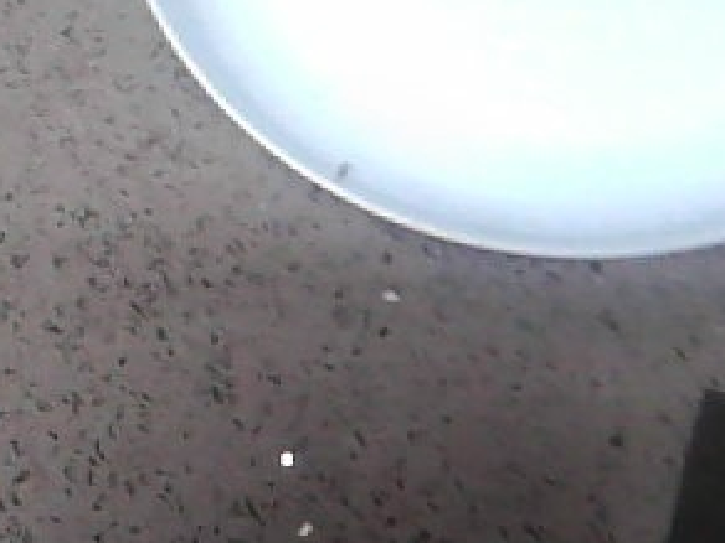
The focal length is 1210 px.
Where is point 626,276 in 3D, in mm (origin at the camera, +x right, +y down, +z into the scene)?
(52, 1, 240)

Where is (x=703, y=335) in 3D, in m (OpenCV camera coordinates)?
(0.065, 0.012, 0.236)

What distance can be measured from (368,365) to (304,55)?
67mm

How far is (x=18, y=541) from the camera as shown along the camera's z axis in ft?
0.763

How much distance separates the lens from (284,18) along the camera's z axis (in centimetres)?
25.8

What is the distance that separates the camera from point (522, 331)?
238 mm

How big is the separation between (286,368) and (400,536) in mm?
39

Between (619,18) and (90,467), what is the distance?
14.1 centimetres

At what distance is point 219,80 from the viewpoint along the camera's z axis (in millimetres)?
238

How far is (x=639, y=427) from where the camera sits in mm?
232

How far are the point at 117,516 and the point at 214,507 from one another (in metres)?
0.019

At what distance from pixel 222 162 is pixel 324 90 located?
26mm

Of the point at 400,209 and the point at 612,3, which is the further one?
the point at 612,3

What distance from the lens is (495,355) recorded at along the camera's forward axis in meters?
0.237

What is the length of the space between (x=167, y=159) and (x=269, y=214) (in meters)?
0.025

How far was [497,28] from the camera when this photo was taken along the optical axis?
25.5 cm

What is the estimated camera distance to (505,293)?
9.48 inches

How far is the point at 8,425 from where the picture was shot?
239mm

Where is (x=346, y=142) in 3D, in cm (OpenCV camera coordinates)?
(-0.3, -2.6, 24.6)
